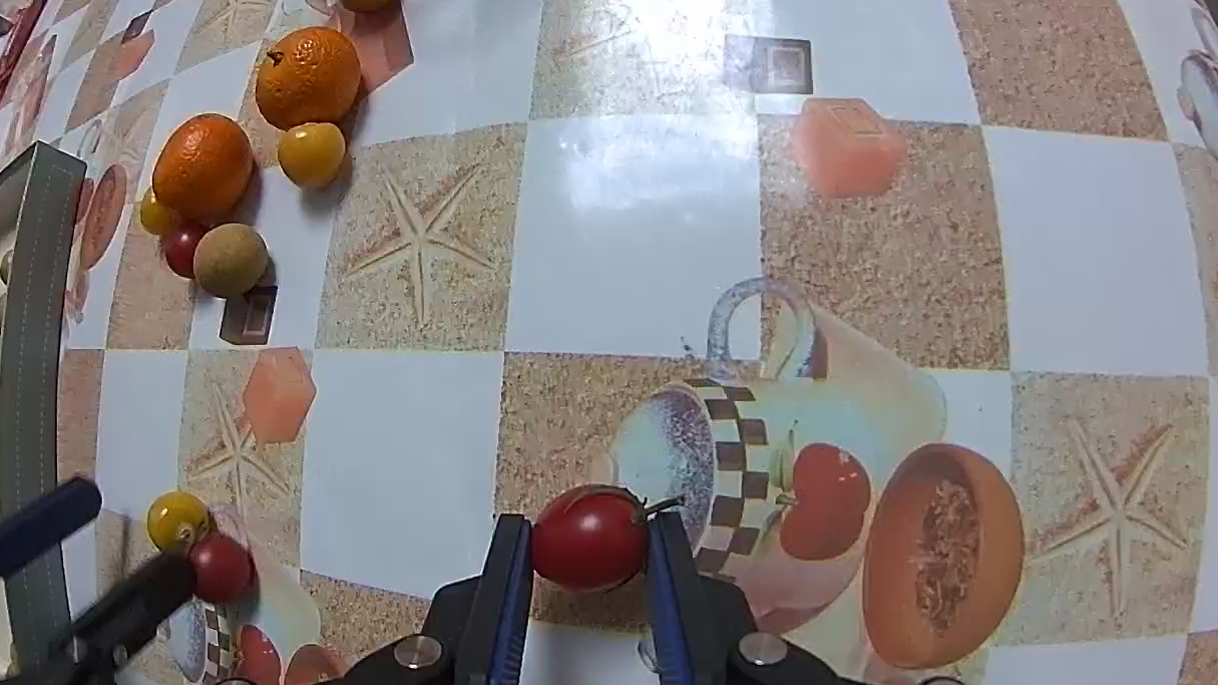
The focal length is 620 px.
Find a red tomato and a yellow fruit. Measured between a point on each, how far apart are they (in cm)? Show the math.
Red tomato: at (591, 530), depth ≈ 11.2 cm
Yellow fruit: at (313, 149), depth ≈ 16.3 cm
Difference in the image plane ≈ 12.7 cm
Depth difference = 16.3 - 11.2 = 5.1 cm
Total distance = sqrt(difference in the image plane^2 + depth difference^2) = sqrt(12.7^2 + 5.1^2) = 13.7 cm
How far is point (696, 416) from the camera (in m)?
0.141
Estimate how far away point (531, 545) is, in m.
0.117
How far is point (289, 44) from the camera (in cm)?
15.7
